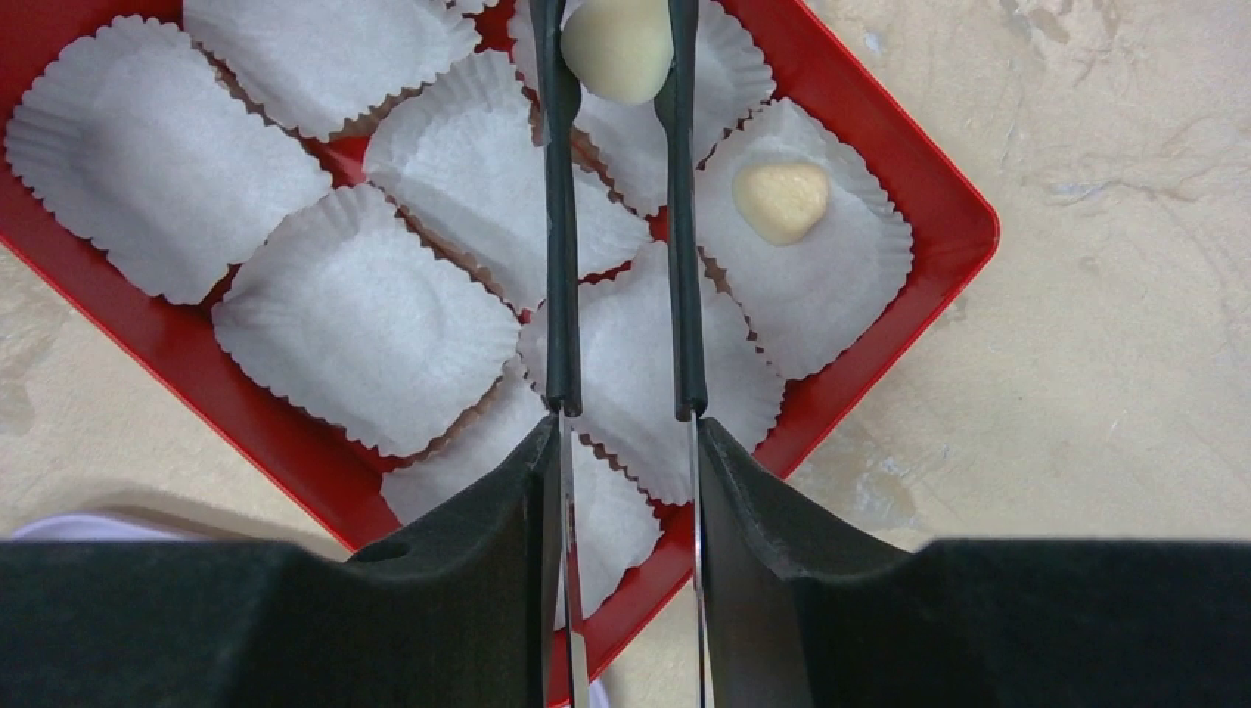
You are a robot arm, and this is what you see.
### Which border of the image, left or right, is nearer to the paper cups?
left

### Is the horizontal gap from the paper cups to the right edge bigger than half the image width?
yes

